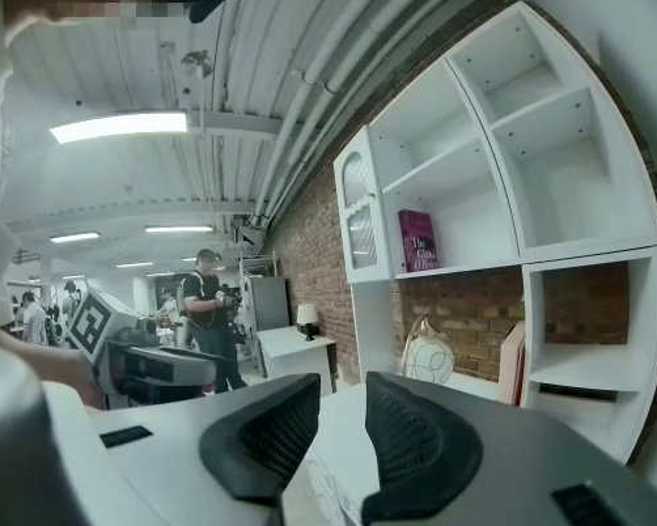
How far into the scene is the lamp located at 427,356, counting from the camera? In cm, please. ~39.9 centimetres
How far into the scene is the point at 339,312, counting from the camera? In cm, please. ~166.9 centimetres
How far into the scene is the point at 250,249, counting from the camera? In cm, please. ~418.2 centimetres
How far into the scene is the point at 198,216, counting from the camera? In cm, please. ~328.4 centimetres
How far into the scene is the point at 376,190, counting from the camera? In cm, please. ~71.6 centimetres
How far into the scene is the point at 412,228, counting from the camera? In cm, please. ~71.6 centimetres
